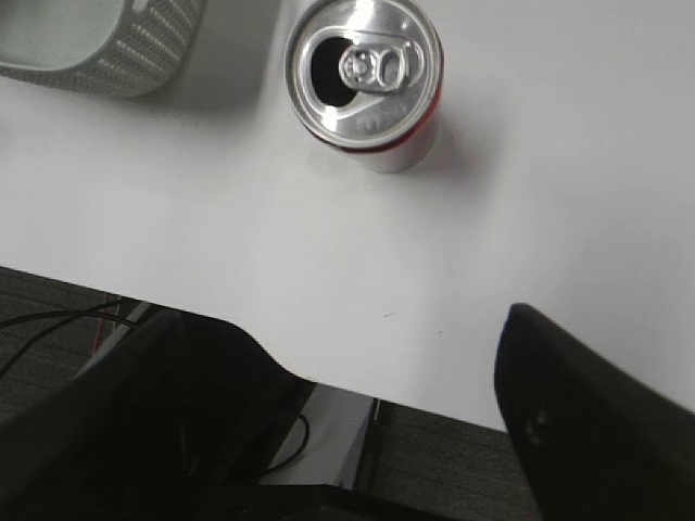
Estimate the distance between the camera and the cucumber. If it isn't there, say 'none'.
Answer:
none
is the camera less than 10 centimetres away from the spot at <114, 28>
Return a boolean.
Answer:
false
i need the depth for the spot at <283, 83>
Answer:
approx. 32.9 centimetres
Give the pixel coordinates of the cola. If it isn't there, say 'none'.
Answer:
<363, 83>
